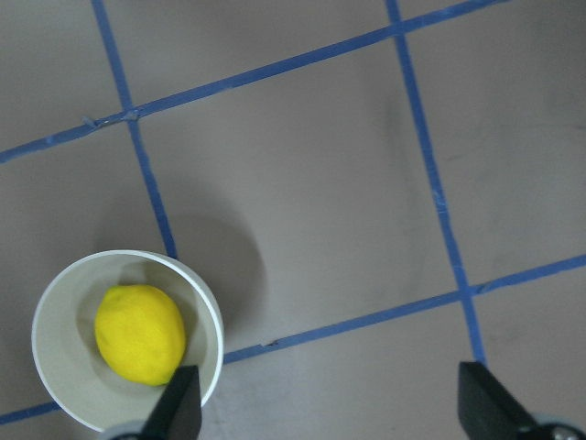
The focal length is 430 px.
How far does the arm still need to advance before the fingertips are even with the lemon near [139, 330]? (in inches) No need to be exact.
~7in.

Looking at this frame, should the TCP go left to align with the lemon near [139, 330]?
Yes.

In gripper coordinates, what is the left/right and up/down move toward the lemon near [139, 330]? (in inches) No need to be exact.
Left 6in, down 2in.

